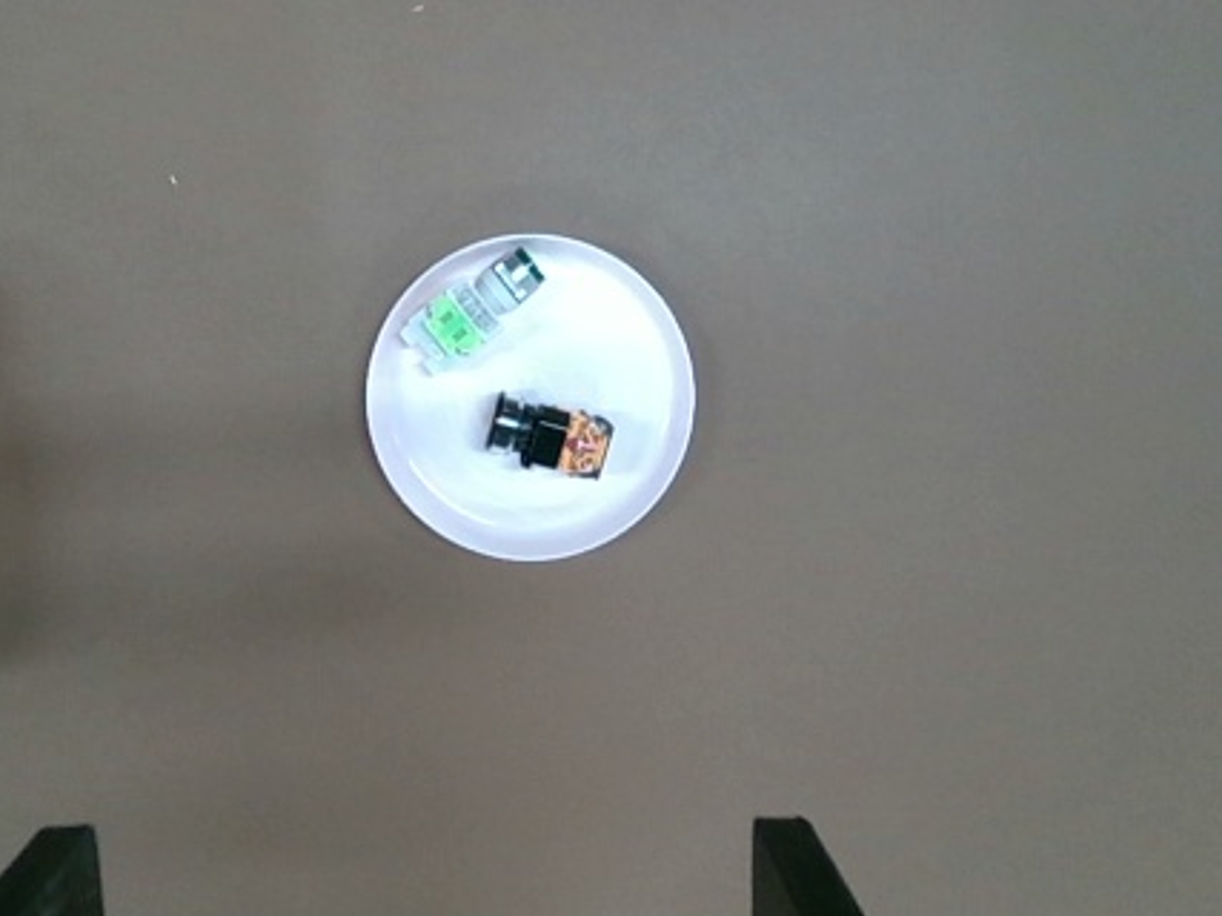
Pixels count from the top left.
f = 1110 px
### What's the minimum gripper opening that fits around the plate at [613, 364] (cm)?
~18.7 cm.

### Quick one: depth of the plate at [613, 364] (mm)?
~637 mm.

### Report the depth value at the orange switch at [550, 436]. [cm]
~62.1 cm.

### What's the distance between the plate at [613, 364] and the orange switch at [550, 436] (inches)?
~2.3 in.

